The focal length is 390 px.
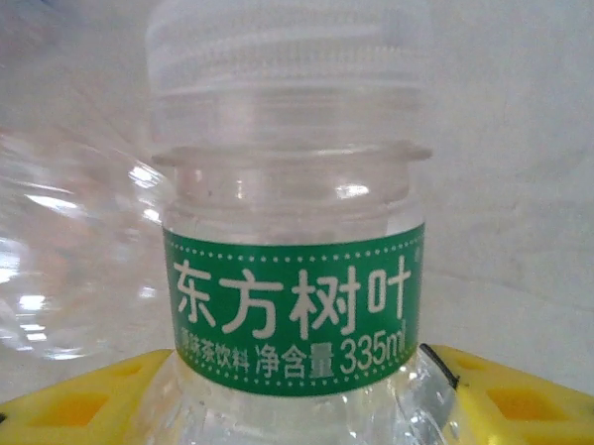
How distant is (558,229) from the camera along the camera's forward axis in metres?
0.14

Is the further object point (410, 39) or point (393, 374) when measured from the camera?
point (410, 39)

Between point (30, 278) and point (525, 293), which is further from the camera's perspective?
point (30, 278)

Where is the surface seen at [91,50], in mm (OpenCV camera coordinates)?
(-84, -71, 156)

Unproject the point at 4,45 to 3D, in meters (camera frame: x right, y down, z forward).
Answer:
(-0.124, -0.075, 0.161)

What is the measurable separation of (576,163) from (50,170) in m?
0.20

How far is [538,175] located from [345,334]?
0.11 meters

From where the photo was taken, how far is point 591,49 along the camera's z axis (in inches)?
5.22

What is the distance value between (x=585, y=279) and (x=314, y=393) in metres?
0.12

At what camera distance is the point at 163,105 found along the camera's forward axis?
15.2cm

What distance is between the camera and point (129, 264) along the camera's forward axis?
158 millimetres

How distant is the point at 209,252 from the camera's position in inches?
2.69

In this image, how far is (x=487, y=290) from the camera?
0.460ft

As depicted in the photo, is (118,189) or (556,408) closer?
(556,408)

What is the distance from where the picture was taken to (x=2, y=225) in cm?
16.5

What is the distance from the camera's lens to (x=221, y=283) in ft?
0.23

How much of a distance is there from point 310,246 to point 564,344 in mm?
123
